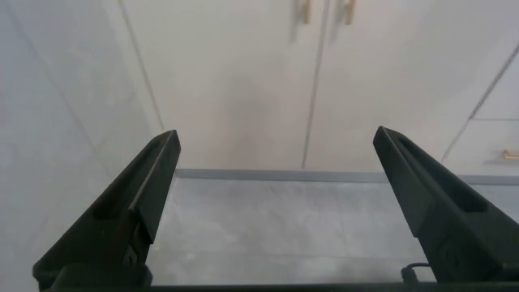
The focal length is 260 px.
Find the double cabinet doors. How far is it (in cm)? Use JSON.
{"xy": [243, 73], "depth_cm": 61.8}
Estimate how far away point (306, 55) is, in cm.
58.2
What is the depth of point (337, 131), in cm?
73.1
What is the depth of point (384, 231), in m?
0.81
